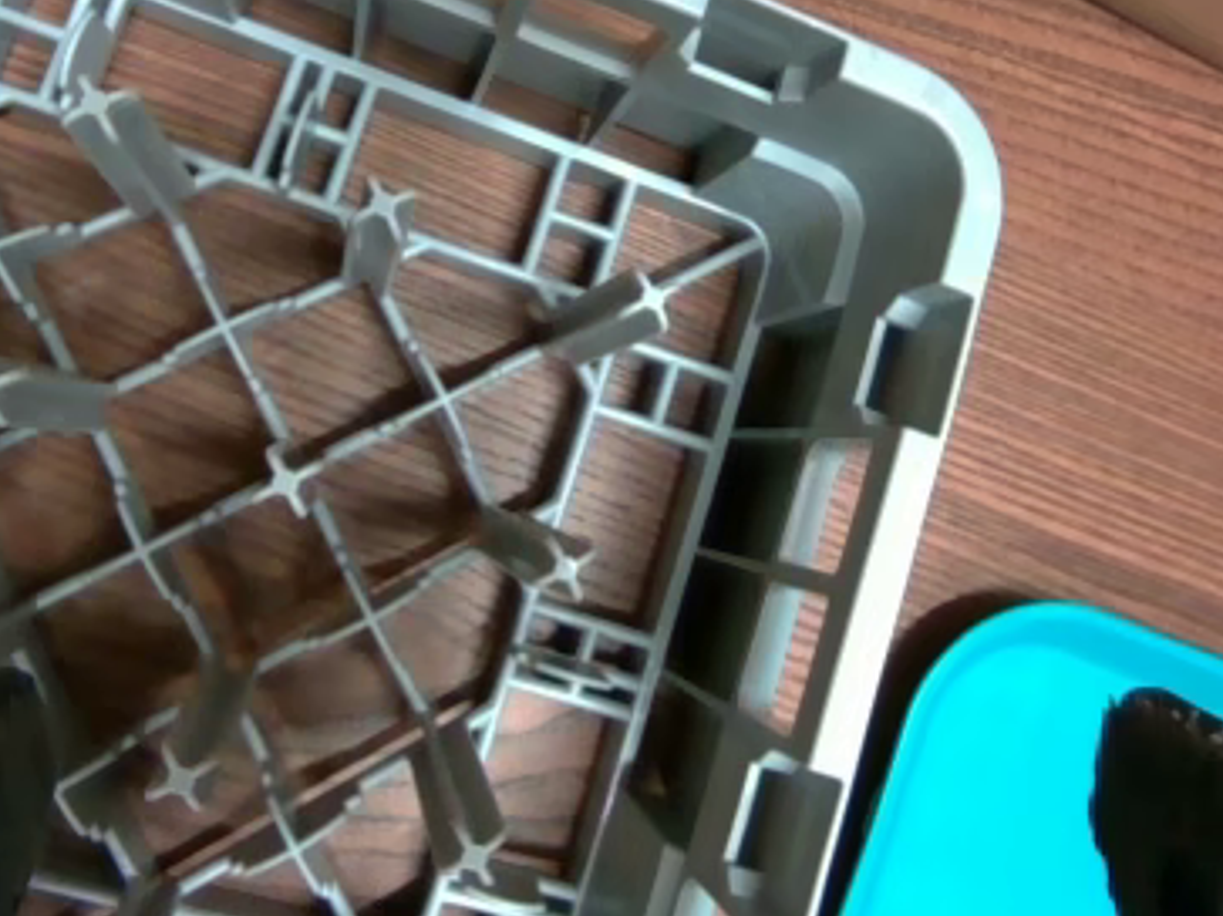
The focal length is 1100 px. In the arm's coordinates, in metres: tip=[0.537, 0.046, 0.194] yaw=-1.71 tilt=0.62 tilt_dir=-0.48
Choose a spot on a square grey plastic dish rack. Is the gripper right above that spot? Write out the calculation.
Square grey plastic dish rack: pixel (833, 190)
Spot straight below the gripper: (401, 564)
Gap right in the image ≈ 0.093 m
Gap up in the image ≈ 0.089 m
Image right, in the arm's axes = (cos(yaw), sin(yaw)) = (cos(-1.71), sin(-1.71)) = (-0.139, -0.990)
Image up, in the arm's axes = (-sin(yaw), cos(yaw)) = (0.990, -0.139)
Move = gap right · image right + gap up · image up = 0.093 · (-0.139, -0.990) + 0.089 · (0.990, -0.139) = (0.075, -0.104) m
Goal = tip + move = (0.537, 0.046) + (0.075, -0.104) = (0.612, -0.058) m
Length of the move = √(0.075² + (-0.104)²) = 0.128 m
Lined up (within 0.02 m)? 0.128 ≥ 0.02, so no
